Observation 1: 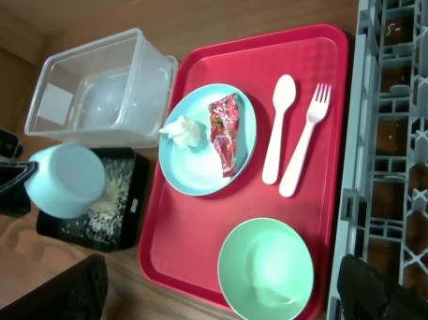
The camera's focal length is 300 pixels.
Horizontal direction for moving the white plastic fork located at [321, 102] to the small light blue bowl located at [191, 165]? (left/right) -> left
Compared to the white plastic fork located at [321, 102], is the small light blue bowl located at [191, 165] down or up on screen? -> down
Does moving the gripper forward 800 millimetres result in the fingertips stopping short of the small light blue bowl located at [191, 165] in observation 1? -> No
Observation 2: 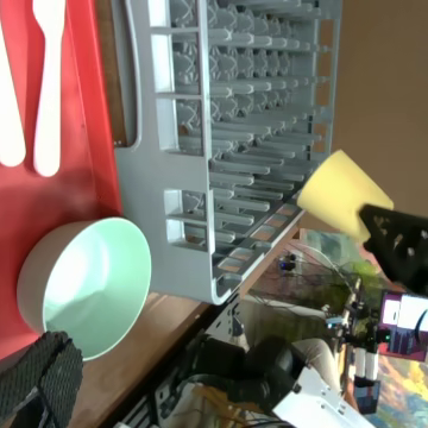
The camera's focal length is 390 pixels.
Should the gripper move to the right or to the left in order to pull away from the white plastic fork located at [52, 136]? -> right
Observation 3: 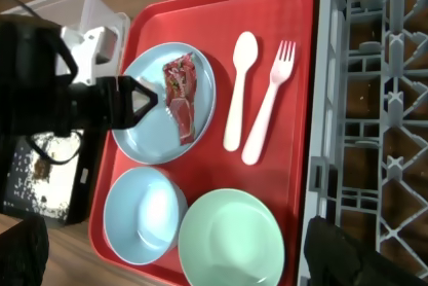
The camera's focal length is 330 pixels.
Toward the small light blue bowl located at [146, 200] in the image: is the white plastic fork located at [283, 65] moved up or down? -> down
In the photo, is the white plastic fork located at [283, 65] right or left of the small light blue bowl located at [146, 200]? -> right
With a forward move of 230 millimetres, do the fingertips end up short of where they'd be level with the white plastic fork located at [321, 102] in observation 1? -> Yes
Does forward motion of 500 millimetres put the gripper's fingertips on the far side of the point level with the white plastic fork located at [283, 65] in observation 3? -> Yes
